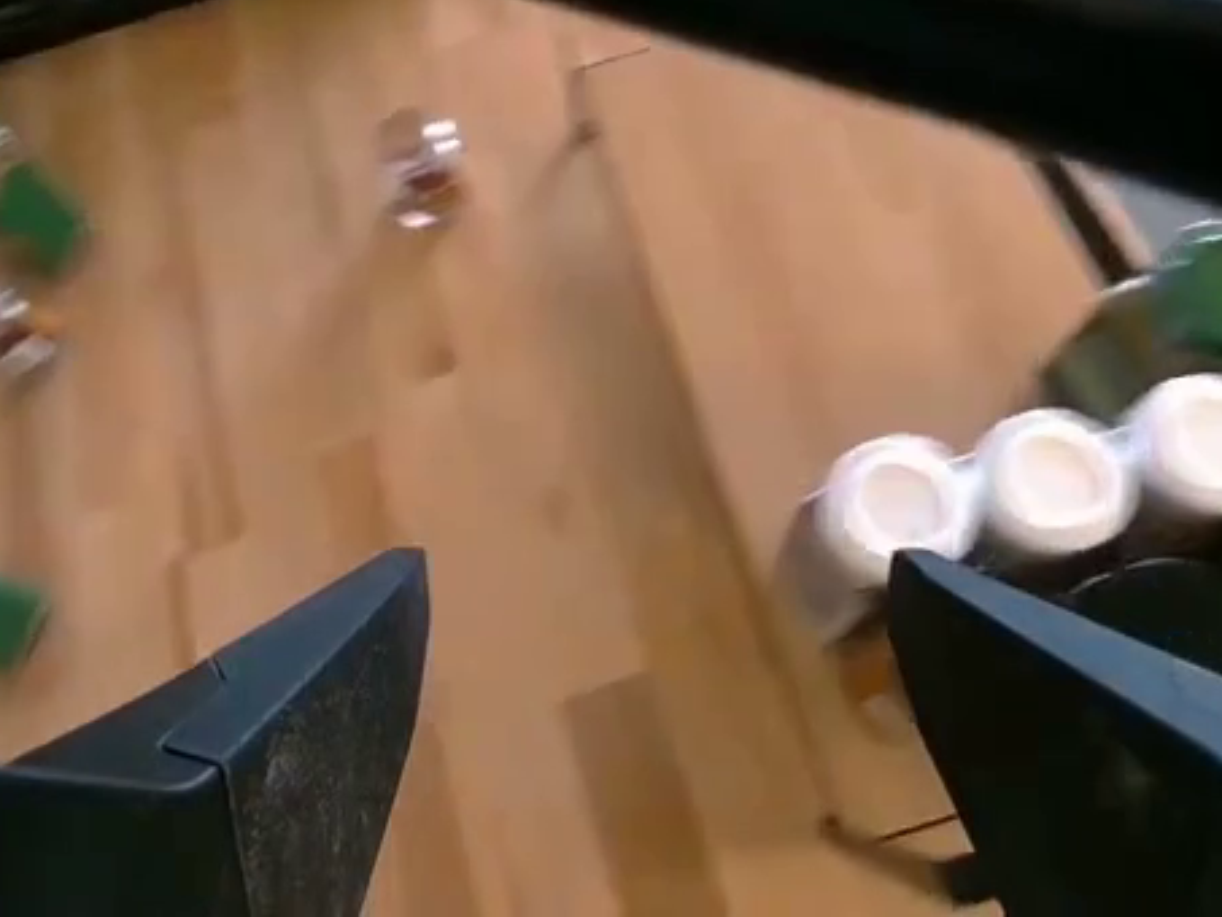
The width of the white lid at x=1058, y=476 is 44 mm.
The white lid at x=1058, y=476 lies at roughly 261 mm from the camera.
